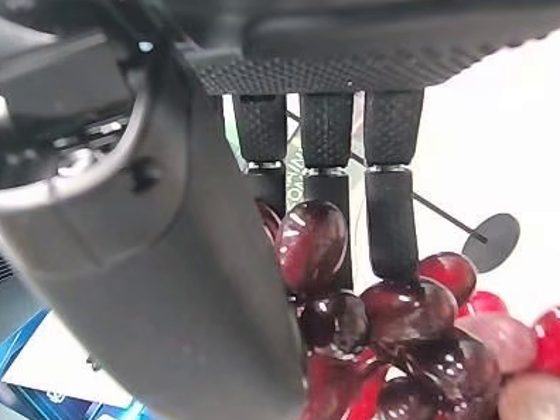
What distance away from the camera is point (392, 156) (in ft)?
0.432

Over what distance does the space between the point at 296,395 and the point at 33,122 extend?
75mm

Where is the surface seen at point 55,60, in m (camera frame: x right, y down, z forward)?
(-0.027, -0.018, 0.052)

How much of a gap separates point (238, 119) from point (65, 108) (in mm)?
79

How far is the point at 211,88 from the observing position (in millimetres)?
88

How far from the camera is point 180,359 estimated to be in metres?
0.070

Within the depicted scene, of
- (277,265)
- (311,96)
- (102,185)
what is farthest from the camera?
(311,96)

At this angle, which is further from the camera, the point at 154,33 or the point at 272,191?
the point at 272,191

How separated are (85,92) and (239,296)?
37 millimetres

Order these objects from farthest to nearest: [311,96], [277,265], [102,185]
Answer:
1. [311,96]
2. [277,265]
3. [102,185]

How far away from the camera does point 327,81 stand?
0.281 ft

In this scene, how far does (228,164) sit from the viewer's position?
0.066 m

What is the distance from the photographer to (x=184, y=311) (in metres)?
0.064

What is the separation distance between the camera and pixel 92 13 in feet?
0.170

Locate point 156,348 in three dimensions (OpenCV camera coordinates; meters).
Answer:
(-0.020, 0.022, 0.067)

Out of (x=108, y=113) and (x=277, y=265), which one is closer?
(x=108, y=113)

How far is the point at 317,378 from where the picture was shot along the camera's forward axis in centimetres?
12.0

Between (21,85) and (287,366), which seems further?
(287,366)

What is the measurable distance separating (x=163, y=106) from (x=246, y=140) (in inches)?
3.25

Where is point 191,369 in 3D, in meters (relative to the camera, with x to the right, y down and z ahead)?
(-0.015, 0.027, 0.072)

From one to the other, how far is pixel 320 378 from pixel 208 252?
0.247ft

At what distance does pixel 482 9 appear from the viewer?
0.167 ft
